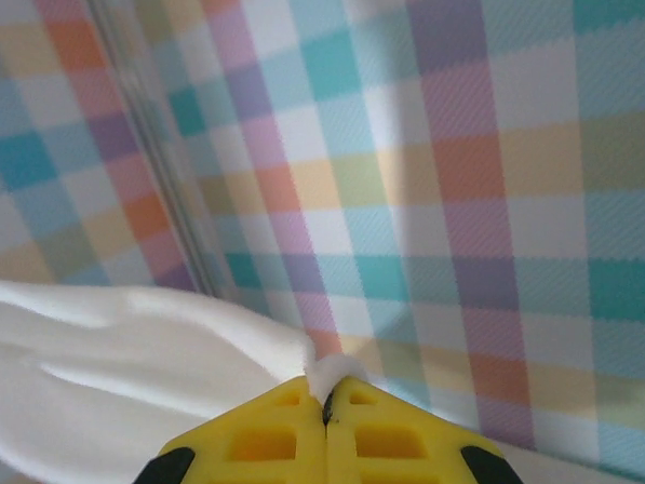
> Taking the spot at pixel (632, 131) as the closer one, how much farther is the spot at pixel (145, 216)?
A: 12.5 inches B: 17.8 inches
B
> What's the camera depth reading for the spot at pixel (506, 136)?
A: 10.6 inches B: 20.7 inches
B
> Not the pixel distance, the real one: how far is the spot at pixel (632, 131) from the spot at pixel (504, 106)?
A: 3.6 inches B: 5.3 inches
B
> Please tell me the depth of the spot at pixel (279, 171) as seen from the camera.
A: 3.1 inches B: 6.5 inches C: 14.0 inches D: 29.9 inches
D
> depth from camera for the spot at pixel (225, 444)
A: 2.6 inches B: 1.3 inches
A
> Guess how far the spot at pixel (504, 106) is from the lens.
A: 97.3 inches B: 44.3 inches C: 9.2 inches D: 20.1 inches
D
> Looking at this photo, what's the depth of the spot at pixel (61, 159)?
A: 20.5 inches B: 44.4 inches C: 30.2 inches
C
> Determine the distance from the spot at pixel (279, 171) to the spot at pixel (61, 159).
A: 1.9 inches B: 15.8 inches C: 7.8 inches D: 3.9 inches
B
